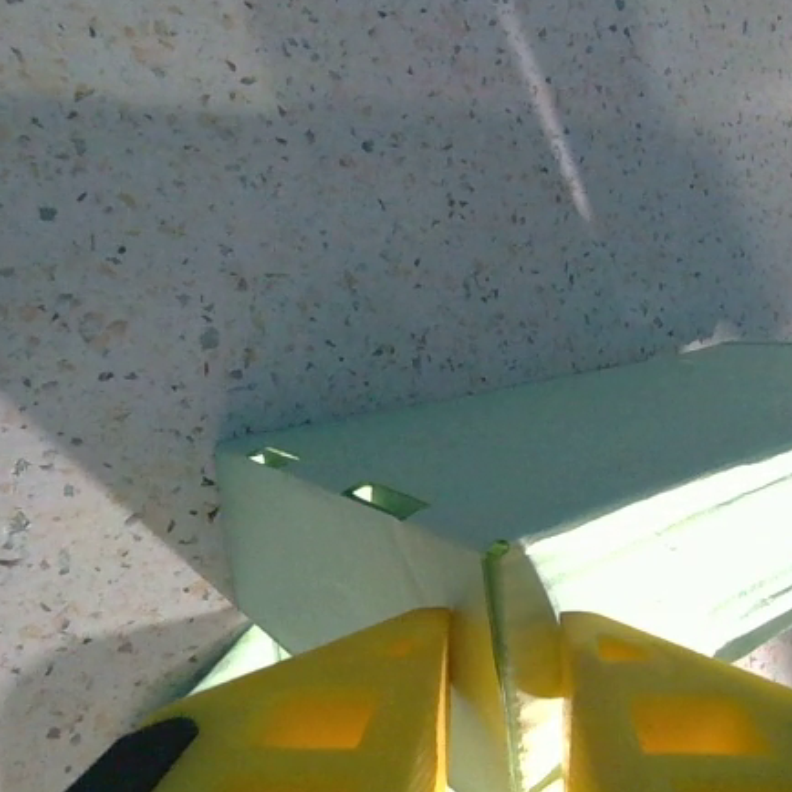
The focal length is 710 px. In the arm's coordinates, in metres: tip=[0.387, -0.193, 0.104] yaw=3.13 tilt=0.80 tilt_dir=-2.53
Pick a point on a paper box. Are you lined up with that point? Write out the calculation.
Paper box: pixel (694, 482)
Spot straight below the gripper: (502, 650)
Offset right in the image ~ 0.035 m
Offset up in the image ~ 0.019 m
Image right, in the arm's axes = (cos(yaw), sin(yaw)) = (cos(3.13), sin(3.13)) = (-1.000, 0.012)
Image up, in the arm's axes = (-sin(yaw), cos(yaw)) = (-0.012, -1.000)
Move = offset right * image right + offset up * image up = 0.035 * (-1.000, 0.012) + 0.019 * (-0.012, -1.000) = (-0.035, -0.019) m
Target = tip + move = (0.387, -0.193) + (-0.035, -0.019) = (0.352, -0.212) m
Distance to move = sqrt((-0.035)**2 + (-0.019)**2) = 0.040 m
Lined up (within 0.02 m)? 0.040 >= 0.02, so no
